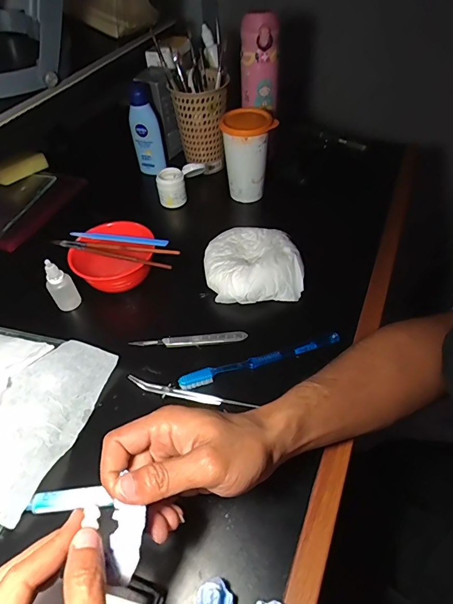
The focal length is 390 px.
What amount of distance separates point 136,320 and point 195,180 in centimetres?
34.4

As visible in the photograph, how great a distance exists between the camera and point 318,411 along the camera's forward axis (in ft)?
1.04

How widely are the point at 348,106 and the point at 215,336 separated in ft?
2.33

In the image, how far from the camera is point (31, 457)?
0.36m

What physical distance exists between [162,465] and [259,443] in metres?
0.07

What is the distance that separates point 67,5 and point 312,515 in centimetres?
81.9

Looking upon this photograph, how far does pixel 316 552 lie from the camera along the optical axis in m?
0.32

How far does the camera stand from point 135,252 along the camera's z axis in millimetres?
495

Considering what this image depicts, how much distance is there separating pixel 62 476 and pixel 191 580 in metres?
0.15

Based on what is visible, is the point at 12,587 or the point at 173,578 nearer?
the point at 12,587

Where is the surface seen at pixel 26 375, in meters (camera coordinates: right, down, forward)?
(-0.215, 0.079, 0.418)

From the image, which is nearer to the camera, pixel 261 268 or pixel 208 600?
pixel 208 600

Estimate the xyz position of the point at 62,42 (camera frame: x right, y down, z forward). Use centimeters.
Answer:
(-21.6, -34.1, 51.1)

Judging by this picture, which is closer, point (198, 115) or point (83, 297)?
point (83, 297)

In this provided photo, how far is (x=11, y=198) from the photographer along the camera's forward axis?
669 mm

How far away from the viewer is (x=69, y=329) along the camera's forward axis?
1.707 ft

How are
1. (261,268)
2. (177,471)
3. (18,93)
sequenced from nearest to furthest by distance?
(177,471)
(261,268)
(18,93)

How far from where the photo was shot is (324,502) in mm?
336

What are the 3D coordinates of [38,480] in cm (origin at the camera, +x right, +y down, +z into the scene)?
(-17.0, 16.1, 35.0)

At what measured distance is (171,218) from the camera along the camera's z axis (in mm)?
675

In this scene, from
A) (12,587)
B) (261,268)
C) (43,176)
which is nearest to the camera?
(12,587)

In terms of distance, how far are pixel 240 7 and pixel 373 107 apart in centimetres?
44.2

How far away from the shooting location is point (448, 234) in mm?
1049
